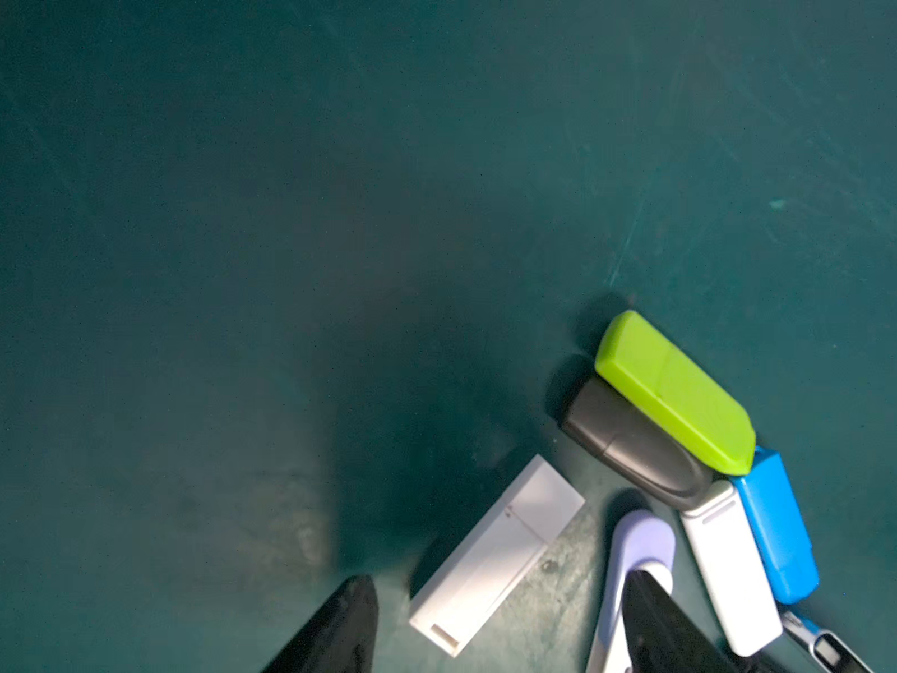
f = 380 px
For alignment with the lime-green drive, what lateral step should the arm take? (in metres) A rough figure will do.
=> Right: 0.05 metres.
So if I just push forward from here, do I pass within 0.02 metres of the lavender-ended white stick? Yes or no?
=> No.
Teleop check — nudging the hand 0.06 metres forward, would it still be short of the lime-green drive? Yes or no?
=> No.
